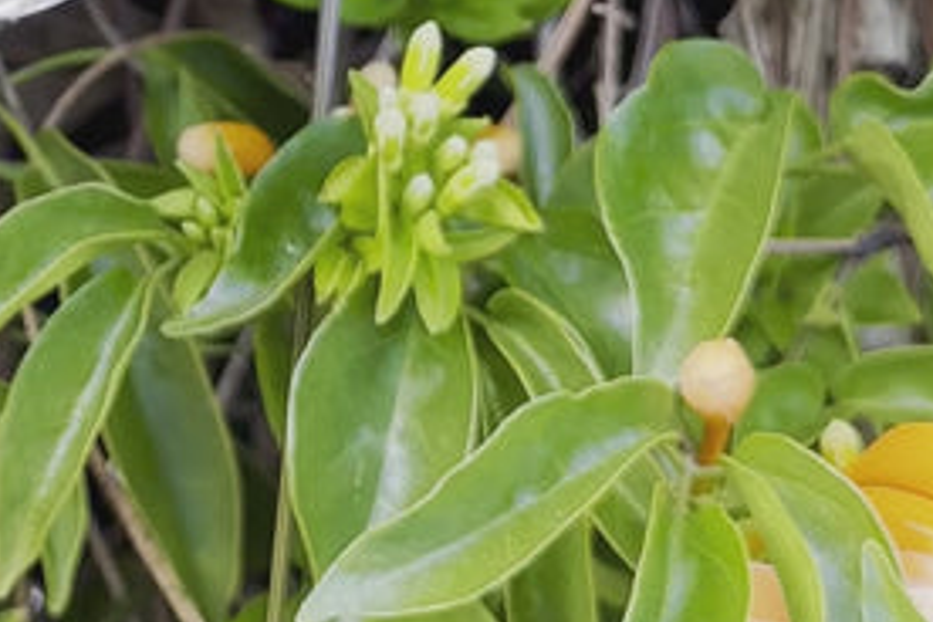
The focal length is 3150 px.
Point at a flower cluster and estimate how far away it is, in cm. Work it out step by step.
Pixel: (420, 187)
Edge pixels: (387, 319), (437, 28)
Size in the image = sqrt((437 - 387)**2 + (319 - 28)**2) = 295 px
Real size ~ 2.8 cm
Distance = focal length * real size / size in the image = 3150 * 2.8 / 295 = 29.9 cm
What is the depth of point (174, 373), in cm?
32.7
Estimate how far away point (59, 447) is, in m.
0.298
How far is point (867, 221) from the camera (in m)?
0.327
